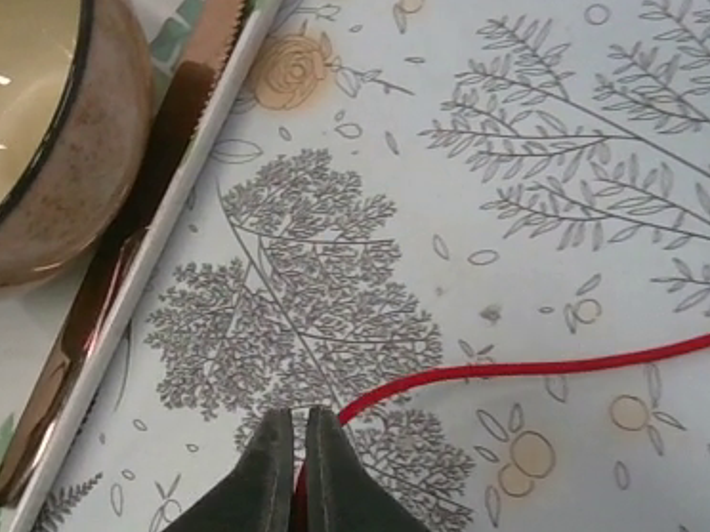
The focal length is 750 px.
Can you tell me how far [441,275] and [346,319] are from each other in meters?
0.029

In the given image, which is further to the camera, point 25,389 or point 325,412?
point 25,389

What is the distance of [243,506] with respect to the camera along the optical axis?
0.297 ft

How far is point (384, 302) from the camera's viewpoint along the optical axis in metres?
0.208

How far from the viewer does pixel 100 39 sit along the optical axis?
0.614 feet

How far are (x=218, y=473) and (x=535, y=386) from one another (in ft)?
0.303

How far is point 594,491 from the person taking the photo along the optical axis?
17.3cm

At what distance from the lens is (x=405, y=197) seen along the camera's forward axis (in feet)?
0.709

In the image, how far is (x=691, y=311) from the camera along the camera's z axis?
17.8cm

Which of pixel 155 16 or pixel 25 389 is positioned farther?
pixel 155 16

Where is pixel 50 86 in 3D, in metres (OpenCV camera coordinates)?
(-0.104, -0.061, 0.256)

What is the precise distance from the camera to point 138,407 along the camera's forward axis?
9.00 inches

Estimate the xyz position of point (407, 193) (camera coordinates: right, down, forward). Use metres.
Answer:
(0.014, -0.020, 0.216)

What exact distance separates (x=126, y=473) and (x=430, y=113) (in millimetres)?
141

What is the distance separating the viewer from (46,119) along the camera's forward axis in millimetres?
257

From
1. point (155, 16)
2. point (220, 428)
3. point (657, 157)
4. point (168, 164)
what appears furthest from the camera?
point (155, 16)

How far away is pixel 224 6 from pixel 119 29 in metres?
0.065

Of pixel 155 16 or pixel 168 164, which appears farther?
pixel 155 16

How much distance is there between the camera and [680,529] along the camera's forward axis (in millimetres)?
164

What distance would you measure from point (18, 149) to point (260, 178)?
92 mm

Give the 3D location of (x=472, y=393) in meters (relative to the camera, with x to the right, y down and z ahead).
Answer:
(0.030, 0.033, 0.191)

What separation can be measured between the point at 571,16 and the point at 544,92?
2.3cm

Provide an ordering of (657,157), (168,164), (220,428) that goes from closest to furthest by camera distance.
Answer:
(657,157) < (220,428) < (168,164)
